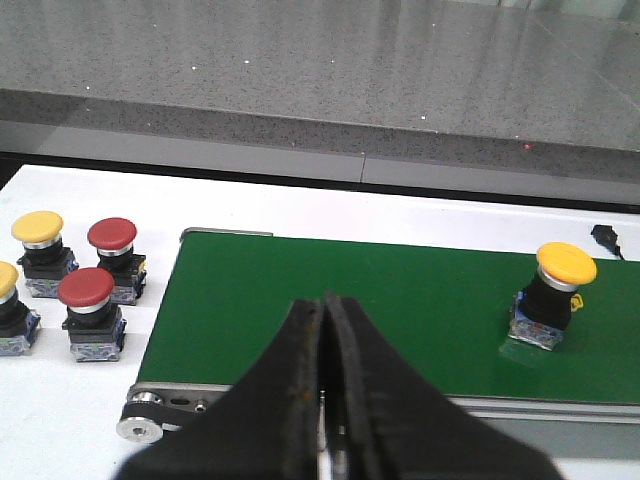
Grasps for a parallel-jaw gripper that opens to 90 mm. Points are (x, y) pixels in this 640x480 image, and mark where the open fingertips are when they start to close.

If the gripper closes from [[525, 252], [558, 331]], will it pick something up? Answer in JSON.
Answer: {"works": true}

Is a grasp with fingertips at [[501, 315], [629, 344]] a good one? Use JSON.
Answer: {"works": false, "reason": "misses"}

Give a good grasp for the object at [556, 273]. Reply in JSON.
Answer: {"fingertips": [[509, 271], [594, 313]]}

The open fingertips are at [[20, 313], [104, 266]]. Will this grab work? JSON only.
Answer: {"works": false, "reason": "misses"}

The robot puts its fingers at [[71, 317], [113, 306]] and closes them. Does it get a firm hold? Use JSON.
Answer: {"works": false, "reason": "too_narrow"}

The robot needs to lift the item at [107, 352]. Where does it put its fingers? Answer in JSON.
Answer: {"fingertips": [[49, 324], [133, 299]]}

